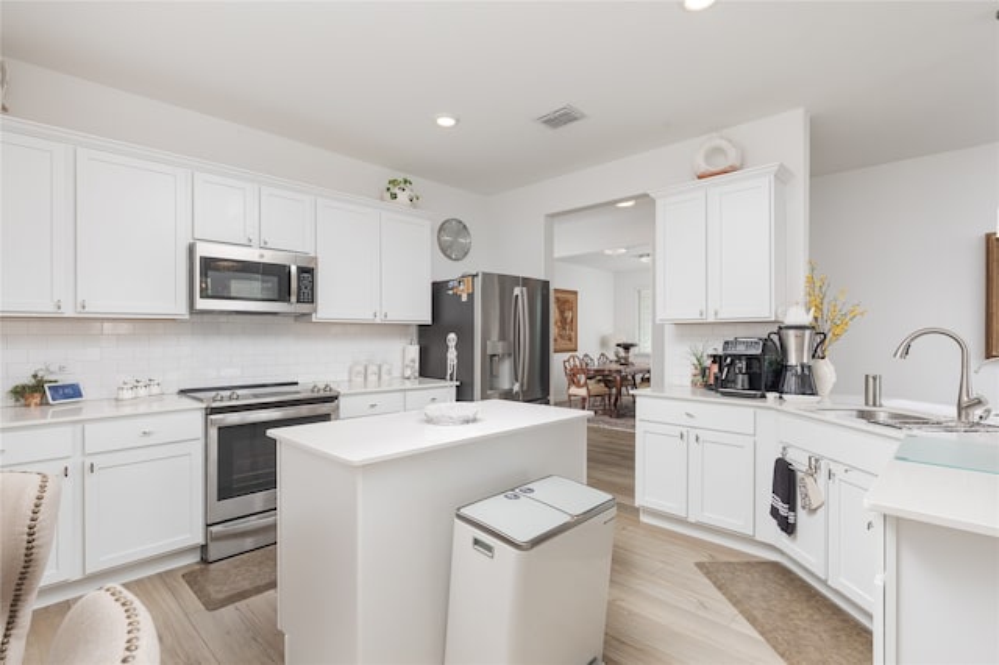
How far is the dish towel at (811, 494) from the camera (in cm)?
245.7
